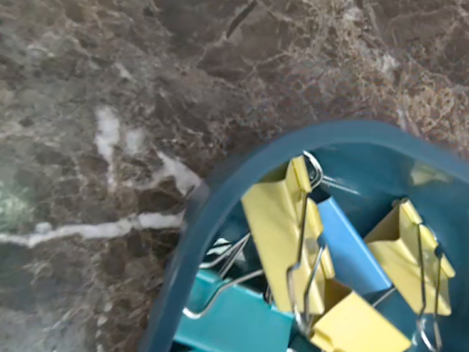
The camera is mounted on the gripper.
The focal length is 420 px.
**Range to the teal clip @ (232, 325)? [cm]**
15.6 centimeters.

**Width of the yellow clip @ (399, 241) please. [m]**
0.025 meters.

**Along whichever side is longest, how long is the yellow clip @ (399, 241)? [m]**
0.053 meters.

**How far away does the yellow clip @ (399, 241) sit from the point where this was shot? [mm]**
180 millimeters.

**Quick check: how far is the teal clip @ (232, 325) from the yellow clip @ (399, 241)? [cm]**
7.7 centimeters.

